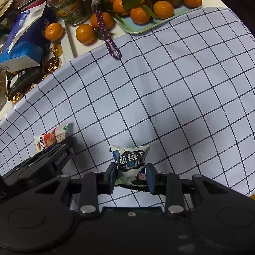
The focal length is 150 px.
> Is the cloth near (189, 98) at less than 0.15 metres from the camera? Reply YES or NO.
NO.
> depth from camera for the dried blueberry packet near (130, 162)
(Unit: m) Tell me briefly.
About 0.138 metres.
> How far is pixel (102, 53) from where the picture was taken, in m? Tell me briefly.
0.245 metres or so.
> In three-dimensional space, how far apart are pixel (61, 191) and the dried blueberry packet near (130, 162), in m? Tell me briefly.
They're about 0.080 metres apart.
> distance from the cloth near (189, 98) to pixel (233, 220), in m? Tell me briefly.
Best guess: 0.209 metres.
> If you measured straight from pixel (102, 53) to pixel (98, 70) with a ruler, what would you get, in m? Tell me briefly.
My estimate is 0.032 metres.
